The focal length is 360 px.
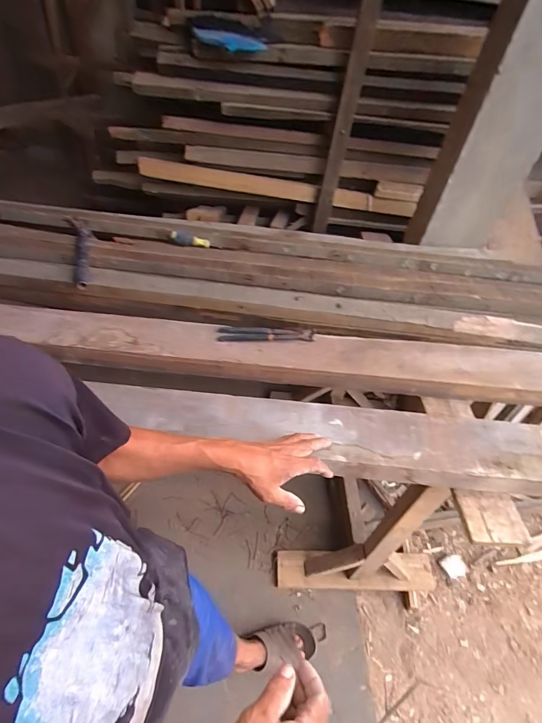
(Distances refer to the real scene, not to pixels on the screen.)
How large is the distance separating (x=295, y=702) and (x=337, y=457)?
0.329m

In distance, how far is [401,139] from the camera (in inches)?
51.85

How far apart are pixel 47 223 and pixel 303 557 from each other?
137.6 cm

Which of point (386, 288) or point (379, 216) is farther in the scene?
point (379, 216)

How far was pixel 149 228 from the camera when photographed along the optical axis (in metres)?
1.063

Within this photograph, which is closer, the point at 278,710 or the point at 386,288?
the point at 278,710

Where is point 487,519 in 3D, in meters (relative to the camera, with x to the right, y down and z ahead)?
(0.385, 0.281, 0.646)

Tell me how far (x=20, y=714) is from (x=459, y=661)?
1.494m

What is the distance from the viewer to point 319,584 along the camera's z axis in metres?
1.264

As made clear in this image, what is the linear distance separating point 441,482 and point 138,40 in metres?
1.760

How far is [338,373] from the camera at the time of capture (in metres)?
0.787

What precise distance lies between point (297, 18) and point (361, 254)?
2.789 feet

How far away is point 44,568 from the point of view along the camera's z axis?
0.239m

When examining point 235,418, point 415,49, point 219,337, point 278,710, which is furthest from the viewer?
point 415,49

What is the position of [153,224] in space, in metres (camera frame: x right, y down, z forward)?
(-0.348, -0.406, 1.077)

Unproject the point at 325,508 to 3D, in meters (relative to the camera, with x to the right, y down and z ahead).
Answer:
(0.214, 0.580, 1.439)

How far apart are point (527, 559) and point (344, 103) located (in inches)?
71.44

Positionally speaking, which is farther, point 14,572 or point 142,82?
point 142,82

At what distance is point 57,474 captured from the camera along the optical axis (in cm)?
27.4

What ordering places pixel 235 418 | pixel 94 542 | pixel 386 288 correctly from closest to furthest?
pixel 94 542 < pixel 235 418 < pixel 386 288

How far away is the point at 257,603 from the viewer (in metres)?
1.224

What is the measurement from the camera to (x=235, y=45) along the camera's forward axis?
1129 mm

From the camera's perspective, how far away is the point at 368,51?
1112 millimetres
